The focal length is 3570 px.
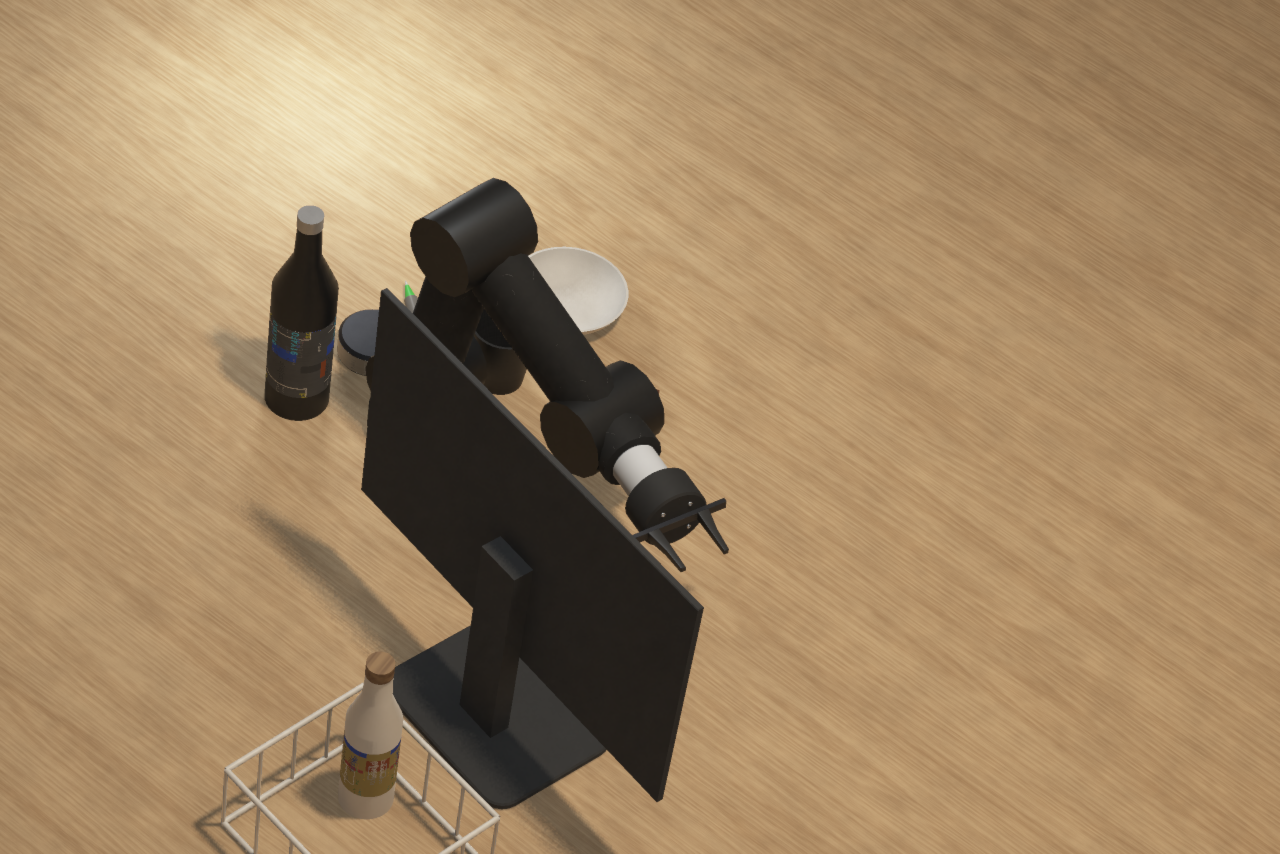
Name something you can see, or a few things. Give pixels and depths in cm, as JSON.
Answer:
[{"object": "bowl", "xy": [583, 285], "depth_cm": 435.9}, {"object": "monitor", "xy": [531, 580], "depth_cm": 370.1}]

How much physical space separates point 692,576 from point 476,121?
773mm

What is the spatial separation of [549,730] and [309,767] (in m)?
0.27

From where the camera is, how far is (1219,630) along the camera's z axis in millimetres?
4120

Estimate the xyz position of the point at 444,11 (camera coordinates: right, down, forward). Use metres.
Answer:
(-0.256, -0.544, 4.671)

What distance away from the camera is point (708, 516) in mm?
3897

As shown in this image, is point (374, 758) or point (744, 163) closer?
point (374, 758)

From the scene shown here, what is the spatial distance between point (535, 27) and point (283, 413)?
77.6 centimetres

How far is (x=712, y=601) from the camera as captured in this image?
13.306ft

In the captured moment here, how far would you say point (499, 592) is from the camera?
3713mm

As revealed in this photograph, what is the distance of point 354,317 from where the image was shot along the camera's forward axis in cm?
423.5

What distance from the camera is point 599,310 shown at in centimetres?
433.5

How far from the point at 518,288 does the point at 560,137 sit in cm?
68.5

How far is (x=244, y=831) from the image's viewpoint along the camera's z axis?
12.354 feet

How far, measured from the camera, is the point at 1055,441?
428.9 cm

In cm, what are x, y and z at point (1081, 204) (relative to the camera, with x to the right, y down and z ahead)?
(56.6, -28.5, 457.4)

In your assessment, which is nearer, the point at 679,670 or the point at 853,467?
the point at 679,670

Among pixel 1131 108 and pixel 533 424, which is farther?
pixel 1131 108
